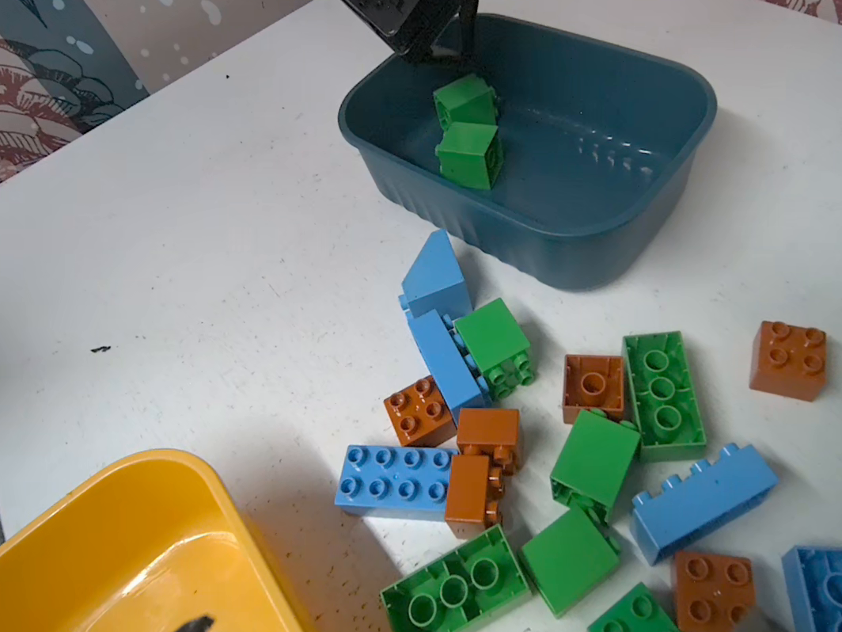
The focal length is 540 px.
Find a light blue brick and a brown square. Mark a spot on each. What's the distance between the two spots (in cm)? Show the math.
Light blue brick: pixel (395, 482), depth ≈ 28.3 cm
Brown square: pixel (595, 374), depth ≈ 29.4 cm
Difference across the image ≈ 12.1 cm
Depth difference = 29.4 - 28.3 = 1.1 cm
Straight-line distance = sqrt(difference across the image^2 + depth difference^2) = sqrt(12.1^2 + 1.1^2) = 12.1 cm
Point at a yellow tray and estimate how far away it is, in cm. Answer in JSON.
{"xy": [142, 555], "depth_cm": 29.1}
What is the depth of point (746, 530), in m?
0.260
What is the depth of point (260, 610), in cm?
27.5
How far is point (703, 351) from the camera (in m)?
0.315
